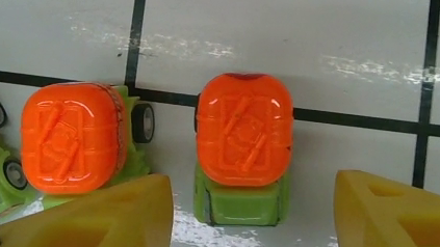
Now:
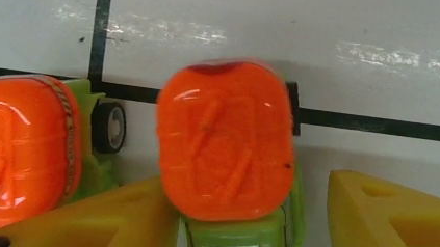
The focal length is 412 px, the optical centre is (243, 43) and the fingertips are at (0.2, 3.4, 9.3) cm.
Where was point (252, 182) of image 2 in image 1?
[264, 157]
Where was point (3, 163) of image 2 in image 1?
[77, 144]
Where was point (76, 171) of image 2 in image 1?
[123, 153]
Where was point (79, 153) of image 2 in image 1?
[125, 140]
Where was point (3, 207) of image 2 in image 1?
[77, 175]
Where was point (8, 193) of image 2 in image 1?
[81, 166]
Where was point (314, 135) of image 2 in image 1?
[300, 127]
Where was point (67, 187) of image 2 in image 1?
[118, 164]
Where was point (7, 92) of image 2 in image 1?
[78, 93]
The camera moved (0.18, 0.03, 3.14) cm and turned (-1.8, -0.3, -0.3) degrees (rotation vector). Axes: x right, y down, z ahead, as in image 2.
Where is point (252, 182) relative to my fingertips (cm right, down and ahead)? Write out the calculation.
Same point in image 1: (264, 157)
Lens distortion: small
Without the rotation = (264, 157) rotated by (1.8, 0.3, 0.3) degrees = (265, 143)
Shift in y = 143 - 182 = -39 px
Pixels from centre = 143 - 43 = 100 px
Depth = (focal length * move down - pixels from centre * move ahead) / shift = (412 * 0.03 - 100 * 3.14) / (-39) = (12.36 - 314) / (-39) = -301.64 / (-39) = 7.7 cm
Right of the camera = (x - centre x) * depth / focal length = (252 - 243) * 7.7 / 412 = 0.2 cm
Down from the camera = (y - centre y) * depth / focal length = (182 - 43) * 7.7 / 412 = 2.6 cm
Offset = (right, down, depth) - fingertips = (0.2, 2.6, 7.7) - (0.2, 3.4, 9.3) = (0.0, -0.8, -1.6) cm
Would the fingertips close on that exact spot? maybe
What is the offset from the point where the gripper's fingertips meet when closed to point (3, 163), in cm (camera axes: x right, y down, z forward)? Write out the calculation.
Same point in image 1: (77, 144)
Lens distortion: small
Without the rotation = (77, 144) rotated by (1.8, 0.3, 0.3) degrees = (80, 129)
Shift in x = 80 - 3 = 77 px
Pixels from centre = 80 - 243 = -163 px
Depth = (focal length * move right - pixels from centre * move ahead) / shift = (412 * 0.18 - (-163) * 3.14) / 77 = (74.16 - (-511.82)) / 77 = 585.98 / 77 = 7.6 cm
Right of the camera = (x - centre x) * depth / focal length = (3 - 243) * 7.6 / 412 = -4.4 cm
Down from the camera = (y - centre y) * depth / focal length = (163 - 43) * 7.6 / 412 = 2.2 cm
Offset = (right, down, depth) - fingertips = (-4.4, 2.2, 7.6) - (0.2, 3.4, 9.3) = (-4.6, -1.2, -1.7) cm
Would the fingertips close on that exact spot? no
